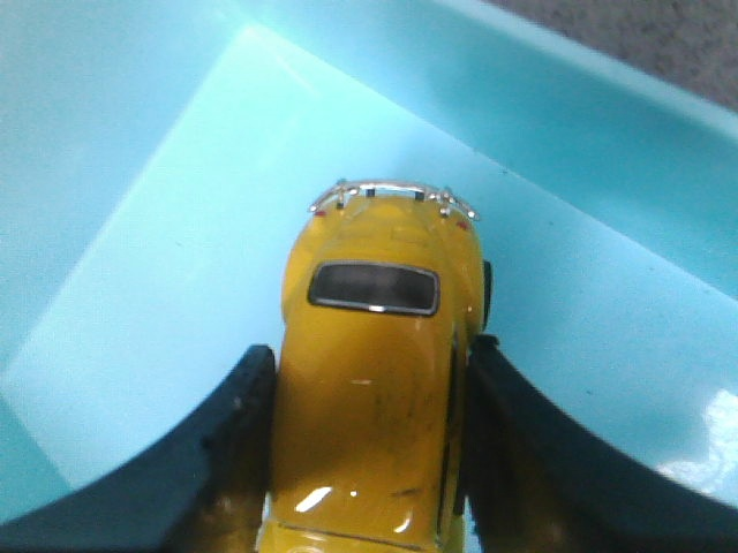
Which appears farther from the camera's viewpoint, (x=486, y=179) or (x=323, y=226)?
(x=486, y=179)

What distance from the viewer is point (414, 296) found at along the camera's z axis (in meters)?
0.104

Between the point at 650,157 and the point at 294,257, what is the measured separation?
3.35 inches

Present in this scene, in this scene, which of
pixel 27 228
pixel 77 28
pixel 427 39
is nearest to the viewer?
pixel 427 39

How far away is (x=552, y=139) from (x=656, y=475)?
10.9 cm

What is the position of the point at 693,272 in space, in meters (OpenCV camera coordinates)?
(0.104, 0.006, 0.184)

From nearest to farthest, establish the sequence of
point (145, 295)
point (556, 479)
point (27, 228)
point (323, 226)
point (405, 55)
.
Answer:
1. point (556, 479)
2. point (323, 226)
3. point (405, 55)
4. point (27, 228)
5. point (145, 295)

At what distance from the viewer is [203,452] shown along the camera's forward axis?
0.074 meters

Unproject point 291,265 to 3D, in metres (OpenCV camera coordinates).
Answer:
(-0.017, 0.003, 0.121)

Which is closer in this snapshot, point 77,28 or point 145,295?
point 77,28

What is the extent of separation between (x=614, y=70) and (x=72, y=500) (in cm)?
11.5

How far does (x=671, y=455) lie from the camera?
181 millimetres

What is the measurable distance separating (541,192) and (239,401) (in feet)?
0.492

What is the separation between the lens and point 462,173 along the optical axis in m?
0.218

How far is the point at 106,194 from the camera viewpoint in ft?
0.830

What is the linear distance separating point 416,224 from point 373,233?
0.010 m

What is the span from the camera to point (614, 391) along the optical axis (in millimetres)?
190

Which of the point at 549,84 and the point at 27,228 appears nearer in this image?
the point at 549,84

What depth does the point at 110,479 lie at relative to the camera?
0.069m

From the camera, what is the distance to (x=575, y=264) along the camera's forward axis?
200mm

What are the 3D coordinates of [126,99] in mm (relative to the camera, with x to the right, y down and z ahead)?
(-98, -62, 230)

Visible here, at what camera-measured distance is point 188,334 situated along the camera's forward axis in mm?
242

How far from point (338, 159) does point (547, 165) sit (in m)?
0.088
